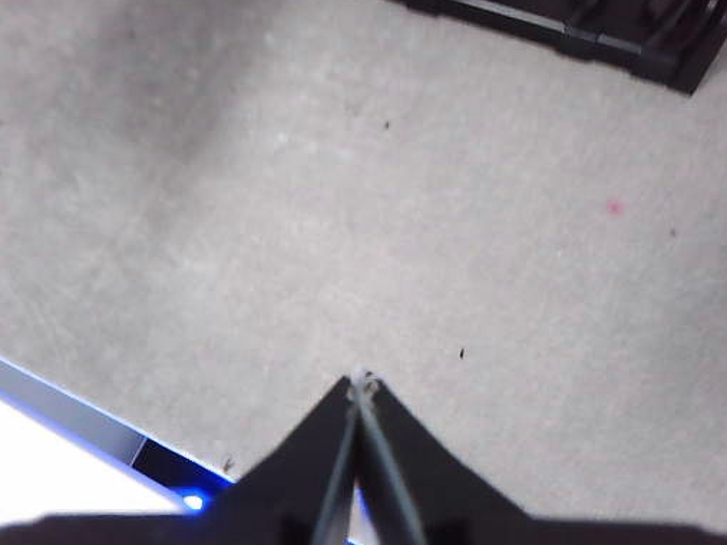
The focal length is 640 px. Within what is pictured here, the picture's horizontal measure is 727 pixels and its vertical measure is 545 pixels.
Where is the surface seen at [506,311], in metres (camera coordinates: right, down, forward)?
(0.089, 0.025, 0.403)

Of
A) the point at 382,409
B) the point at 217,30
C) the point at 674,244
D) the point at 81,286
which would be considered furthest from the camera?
the point at 217,30

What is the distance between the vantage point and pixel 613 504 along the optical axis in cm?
36.9

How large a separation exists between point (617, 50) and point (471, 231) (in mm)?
148

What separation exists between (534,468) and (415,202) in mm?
180

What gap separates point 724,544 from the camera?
57 mm

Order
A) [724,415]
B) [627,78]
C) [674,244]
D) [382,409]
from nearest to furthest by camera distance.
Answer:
[382,409], [724,415], [674,244], [627,78]

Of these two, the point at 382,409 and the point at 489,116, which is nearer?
the point at 382,409

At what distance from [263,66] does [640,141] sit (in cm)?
26.5

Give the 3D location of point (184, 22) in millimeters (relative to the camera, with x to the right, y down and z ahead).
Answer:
(-135, -189, 488)

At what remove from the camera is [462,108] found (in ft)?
1.440

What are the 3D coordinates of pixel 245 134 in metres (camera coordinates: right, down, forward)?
(-0.084, -0.099, 0.459)

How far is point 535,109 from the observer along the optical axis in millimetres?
430

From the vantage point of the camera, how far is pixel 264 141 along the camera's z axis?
456 millimetres

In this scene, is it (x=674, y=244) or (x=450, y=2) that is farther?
(x=450, y=2)

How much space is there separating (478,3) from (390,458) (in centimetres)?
40.4

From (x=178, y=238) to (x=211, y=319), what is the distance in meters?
0.063

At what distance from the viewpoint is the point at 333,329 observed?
0.418m

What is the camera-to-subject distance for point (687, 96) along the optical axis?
0.416 metres

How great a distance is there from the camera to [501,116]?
0.433 metres

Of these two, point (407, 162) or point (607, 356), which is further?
point (407, 162)

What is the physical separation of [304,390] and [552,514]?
0.164 metres

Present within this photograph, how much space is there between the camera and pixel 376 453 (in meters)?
0.103
